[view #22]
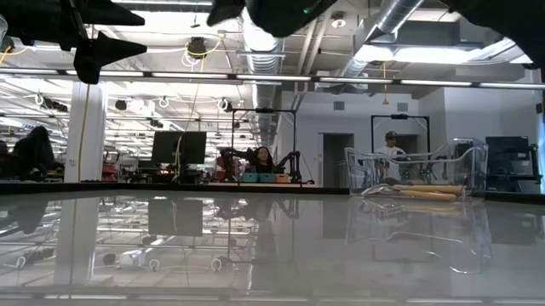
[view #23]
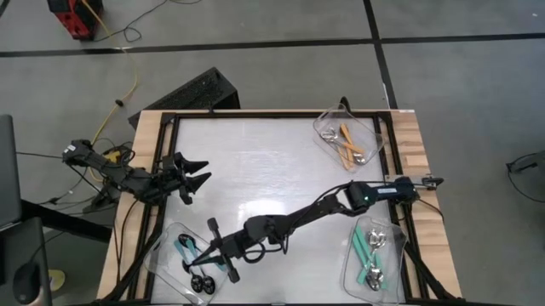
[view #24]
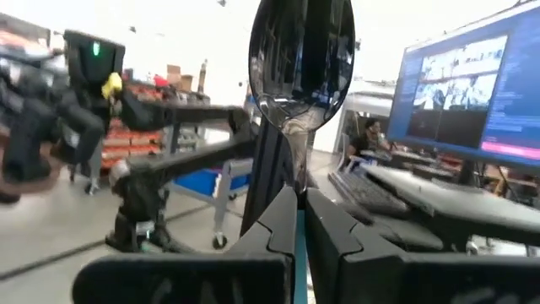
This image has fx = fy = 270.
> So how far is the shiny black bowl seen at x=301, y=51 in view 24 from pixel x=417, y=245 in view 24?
65.9 cm
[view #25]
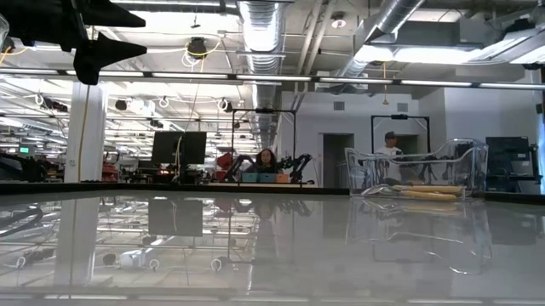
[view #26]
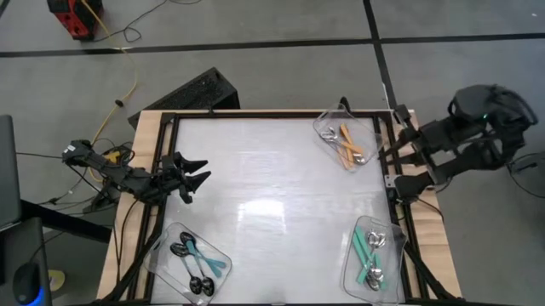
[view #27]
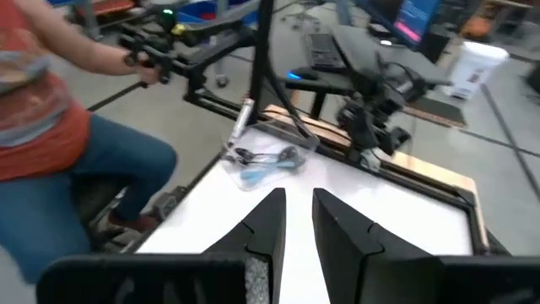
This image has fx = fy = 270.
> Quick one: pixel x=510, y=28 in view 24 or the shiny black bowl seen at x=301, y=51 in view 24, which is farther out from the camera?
pixel x=510, y=28 in view 24
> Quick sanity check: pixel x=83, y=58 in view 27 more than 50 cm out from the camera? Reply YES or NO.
YES
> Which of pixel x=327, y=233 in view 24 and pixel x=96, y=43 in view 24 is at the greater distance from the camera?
pixel x=96, y=43 in view 24
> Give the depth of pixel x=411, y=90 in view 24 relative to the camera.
110.0 cm
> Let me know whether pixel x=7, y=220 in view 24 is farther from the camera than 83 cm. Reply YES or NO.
YES
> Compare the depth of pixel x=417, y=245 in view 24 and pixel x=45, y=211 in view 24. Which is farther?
pixel x=45, y=211 in view 24
